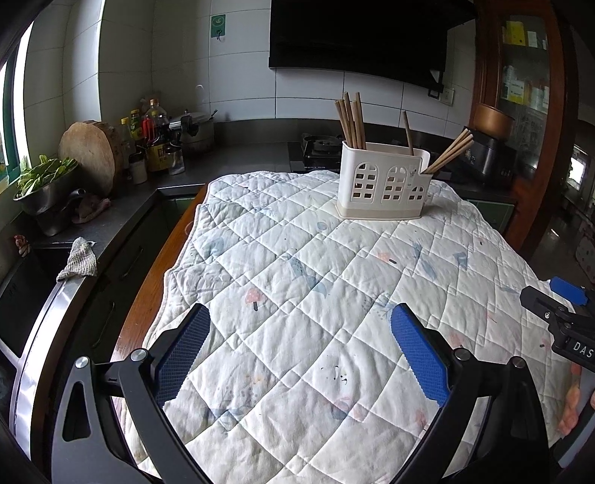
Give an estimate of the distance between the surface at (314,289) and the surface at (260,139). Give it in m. 0.956 m.
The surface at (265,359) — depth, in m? 0.221 m.
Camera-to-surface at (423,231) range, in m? 0.424 m.
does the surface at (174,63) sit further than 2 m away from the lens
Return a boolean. False
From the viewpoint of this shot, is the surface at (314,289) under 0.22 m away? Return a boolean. False
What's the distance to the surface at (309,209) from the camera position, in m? 0.476 m.
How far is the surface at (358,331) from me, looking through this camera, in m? 0.250 m.
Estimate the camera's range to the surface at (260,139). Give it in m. 1.047 m.
